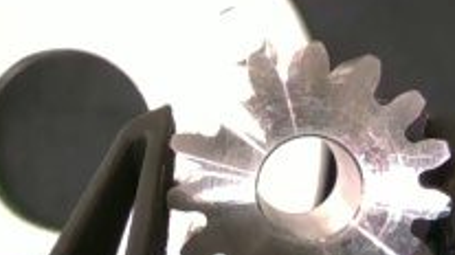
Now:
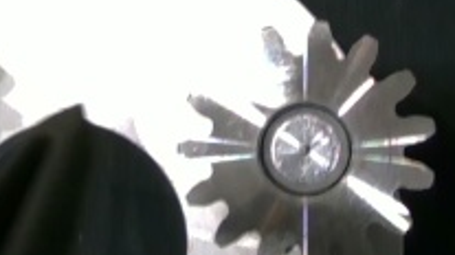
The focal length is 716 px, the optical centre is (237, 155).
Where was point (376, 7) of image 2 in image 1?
out of view
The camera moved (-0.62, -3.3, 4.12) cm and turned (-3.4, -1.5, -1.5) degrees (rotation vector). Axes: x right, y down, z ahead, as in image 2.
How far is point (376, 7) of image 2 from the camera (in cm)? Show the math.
Match in image 1: out of view, so can't triangulate
Estimated depth: about 14.9 cm
